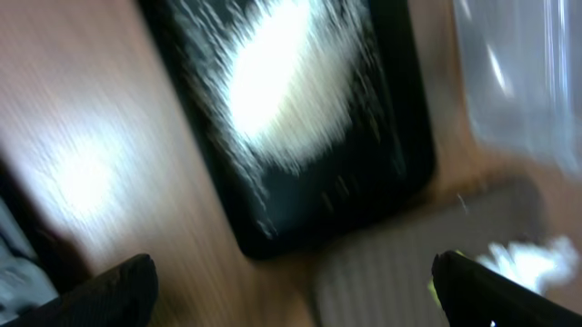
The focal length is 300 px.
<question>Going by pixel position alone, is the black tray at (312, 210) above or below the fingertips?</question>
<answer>above</answer>
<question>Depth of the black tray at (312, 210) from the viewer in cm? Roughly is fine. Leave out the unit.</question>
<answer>28</answer>
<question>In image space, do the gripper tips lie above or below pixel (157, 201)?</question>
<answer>below</answer>
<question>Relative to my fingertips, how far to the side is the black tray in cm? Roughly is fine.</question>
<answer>right by 2</answer>
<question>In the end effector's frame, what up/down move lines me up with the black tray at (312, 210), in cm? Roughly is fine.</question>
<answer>down by 9</answer>
